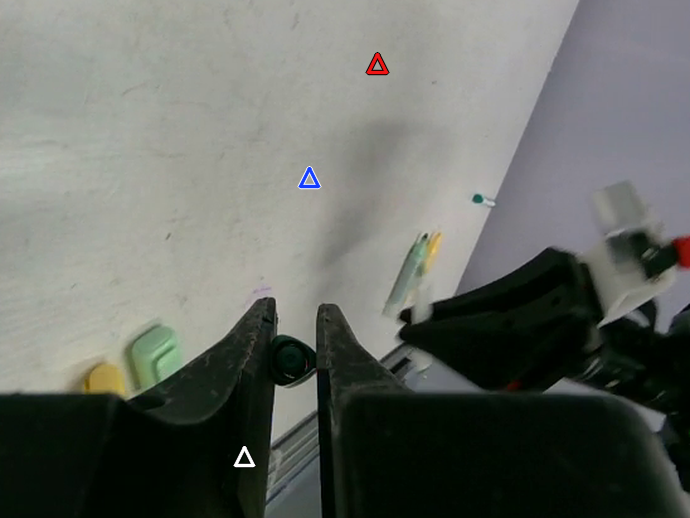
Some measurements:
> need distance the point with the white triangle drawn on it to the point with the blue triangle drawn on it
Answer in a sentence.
The segment joining the point with the white triangle drawn on it and the point with the blue triangle drawn on it has a length of 0.241 metres.
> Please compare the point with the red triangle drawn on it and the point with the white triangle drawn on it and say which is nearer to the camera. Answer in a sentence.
For the point with the red triangle drawn on it versus the point with the white triangle drawn on it, closer to the camera is the point with the white triangle drawn on it.
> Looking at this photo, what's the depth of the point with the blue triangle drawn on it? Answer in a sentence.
The point with the blue triangle drawn on it lies at roughly 0.308 metres from the camera.
